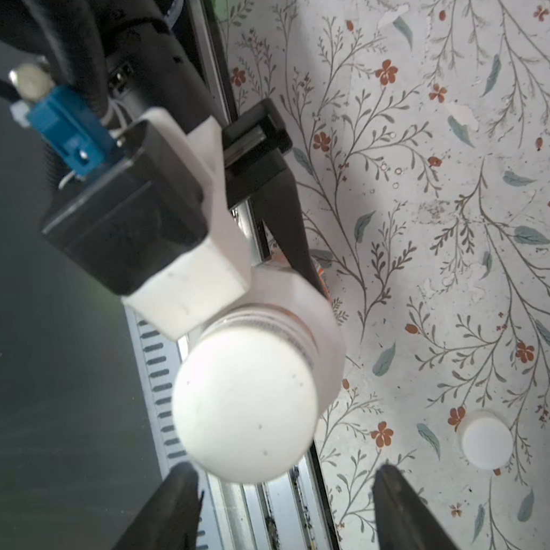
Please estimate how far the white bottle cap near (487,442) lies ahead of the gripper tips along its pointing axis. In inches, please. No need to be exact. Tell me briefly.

6 in along the approach axis.

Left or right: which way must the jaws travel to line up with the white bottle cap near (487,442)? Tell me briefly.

The white bottle cap near (487,442)? right.

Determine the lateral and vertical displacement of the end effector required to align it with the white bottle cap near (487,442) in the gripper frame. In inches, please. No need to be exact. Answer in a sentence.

The gripper should go 6 in right and 6 in down.

